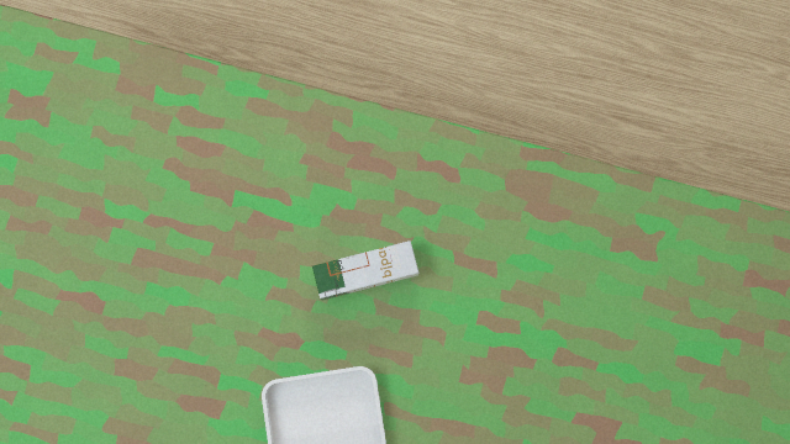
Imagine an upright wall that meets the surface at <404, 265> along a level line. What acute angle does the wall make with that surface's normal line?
0 deg.
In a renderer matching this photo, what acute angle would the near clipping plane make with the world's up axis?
83 deg.
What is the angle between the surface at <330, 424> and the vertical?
90 deg.
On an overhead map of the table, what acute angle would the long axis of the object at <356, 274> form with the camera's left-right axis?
15 deg.
